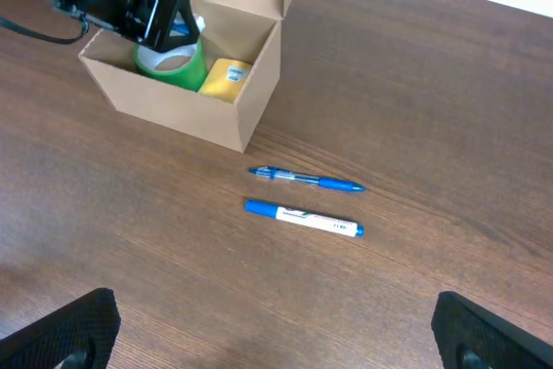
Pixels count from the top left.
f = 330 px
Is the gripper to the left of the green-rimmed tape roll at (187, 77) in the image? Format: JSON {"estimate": false}
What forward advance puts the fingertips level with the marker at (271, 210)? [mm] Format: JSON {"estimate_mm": 267}
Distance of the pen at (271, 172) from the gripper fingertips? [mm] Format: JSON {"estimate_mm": 321}
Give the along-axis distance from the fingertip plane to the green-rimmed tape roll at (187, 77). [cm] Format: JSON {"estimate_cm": 38.4}
